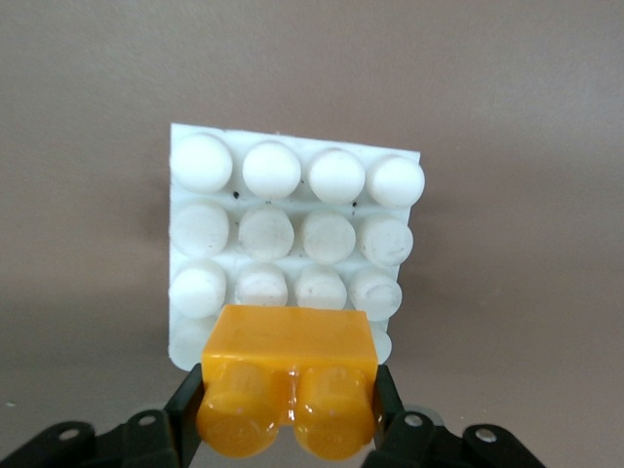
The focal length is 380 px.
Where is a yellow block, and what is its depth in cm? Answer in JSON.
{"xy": [289, 375], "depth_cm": 13.1}
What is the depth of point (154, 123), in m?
0.182
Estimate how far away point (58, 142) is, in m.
0.176
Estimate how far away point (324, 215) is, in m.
0.191
